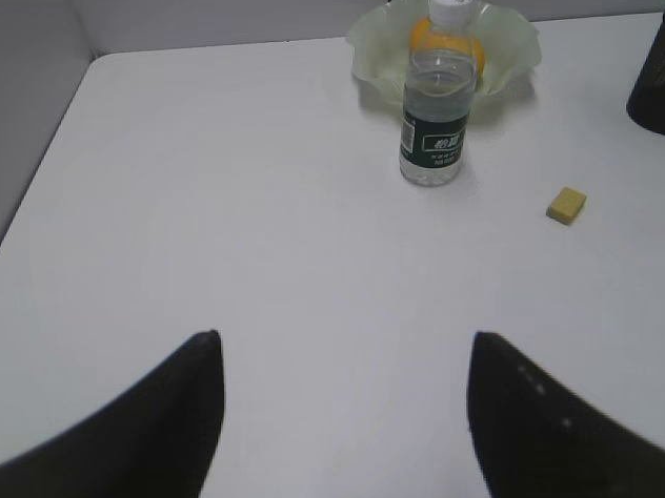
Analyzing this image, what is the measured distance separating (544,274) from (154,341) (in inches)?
12.29

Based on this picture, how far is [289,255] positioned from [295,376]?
11.2 cm

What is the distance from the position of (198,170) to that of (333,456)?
1.031 feet

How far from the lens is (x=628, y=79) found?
58.9 cm

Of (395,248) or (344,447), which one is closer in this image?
(344,447)

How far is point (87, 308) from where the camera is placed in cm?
42.3

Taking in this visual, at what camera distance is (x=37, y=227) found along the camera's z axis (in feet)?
1.59

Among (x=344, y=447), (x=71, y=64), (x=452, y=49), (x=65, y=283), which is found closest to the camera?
(x=344, y=447)

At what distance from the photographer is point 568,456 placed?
73mm

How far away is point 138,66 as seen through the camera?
2.158ft

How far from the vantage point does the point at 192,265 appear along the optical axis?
44.6 centimetres

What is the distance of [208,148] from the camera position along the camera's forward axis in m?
0.55

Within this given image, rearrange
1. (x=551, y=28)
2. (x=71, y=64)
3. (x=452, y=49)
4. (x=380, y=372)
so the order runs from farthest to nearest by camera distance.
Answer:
(x=551, y=28), (x=71, y=64), (x=452, y=49), (x=380, y=372)

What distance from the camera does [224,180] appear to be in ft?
1.69

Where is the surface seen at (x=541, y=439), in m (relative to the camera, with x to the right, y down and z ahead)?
(0.033, 0.030, 0.083)

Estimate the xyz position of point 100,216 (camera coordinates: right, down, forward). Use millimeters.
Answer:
(-218, -30, 489)

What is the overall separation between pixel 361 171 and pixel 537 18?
371 mm

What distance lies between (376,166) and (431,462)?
284 mm

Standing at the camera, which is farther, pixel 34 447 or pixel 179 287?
pixel 179 287

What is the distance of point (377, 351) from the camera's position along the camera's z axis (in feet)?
1.26

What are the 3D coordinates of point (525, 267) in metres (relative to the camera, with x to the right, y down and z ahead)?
(0.158, 0.015, 0.427)

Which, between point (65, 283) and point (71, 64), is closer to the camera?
point (65, 283)

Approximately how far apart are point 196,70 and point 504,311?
475 mm
